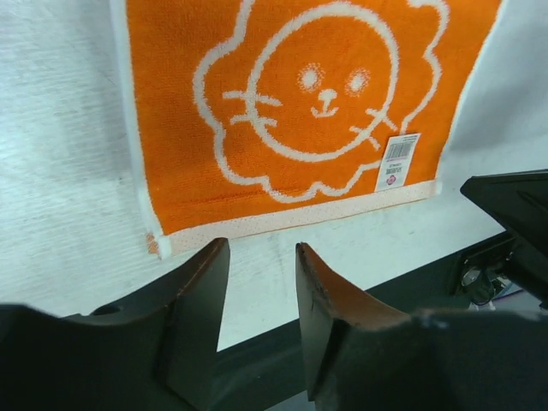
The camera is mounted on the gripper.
gap fingertips the barcode tag: 167 millimeters
the towel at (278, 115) separation from fingertips: 91 millimeters
